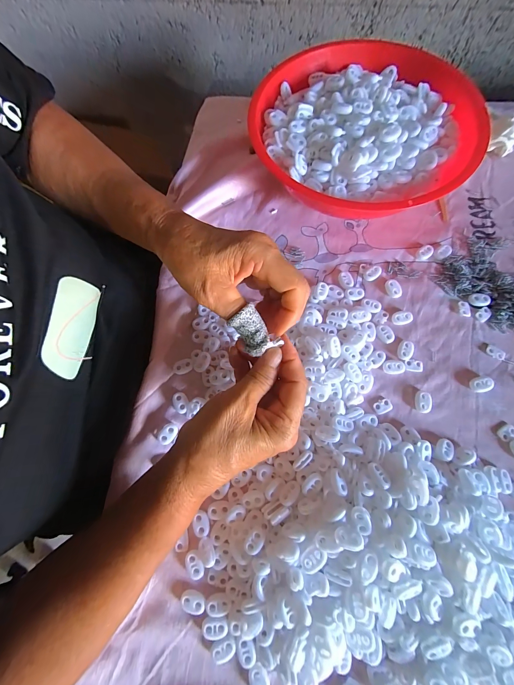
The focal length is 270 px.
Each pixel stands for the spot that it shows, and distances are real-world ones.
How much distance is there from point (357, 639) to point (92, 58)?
97.2 centimetres

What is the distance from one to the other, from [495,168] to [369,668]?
0.56m

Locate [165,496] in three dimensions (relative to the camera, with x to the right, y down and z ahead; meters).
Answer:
(-0.064, 0.109, 0.191)

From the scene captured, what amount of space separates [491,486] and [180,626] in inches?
11.92

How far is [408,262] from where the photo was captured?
32.8cm

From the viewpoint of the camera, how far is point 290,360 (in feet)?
0.72

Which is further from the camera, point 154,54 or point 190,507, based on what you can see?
point 154,54

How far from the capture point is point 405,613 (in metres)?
0.22

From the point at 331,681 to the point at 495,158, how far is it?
59.8 centimetres

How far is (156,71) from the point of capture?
55.6 centimetres

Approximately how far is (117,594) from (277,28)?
2.627 ft

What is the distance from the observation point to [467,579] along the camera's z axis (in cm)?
20.8

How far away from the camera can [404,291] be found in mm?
315

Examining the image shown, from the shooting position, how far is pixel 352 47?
1.091 feet

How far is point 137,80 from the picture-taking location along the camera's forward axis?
583 mm

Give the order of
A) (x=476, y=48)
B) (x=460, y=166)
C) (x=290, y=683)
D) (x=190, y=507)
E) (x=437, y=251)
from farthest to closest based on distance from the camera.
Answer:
(x=476, y=48), (x=437, y=251), (x=460, y=166), (x=290, y=683), (x=190, y=507)

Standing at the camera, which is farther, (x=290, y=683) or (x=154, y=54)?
(x=154, y=54)

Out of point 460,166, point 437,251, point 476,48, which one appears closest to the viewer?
point 460,166

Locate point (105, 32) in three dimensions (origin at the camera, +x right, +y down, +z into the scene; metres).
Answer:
(-0.282, -0.576, 0.504)

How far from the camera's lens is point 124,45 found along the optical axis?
52.0cm

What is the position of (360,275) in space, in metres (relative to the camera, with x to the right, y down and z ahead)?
(0.124, -0.081, 0.324)

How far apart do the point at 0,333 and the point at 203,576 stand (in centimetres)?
25.6

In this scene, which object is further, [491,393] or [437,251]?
[437,251]
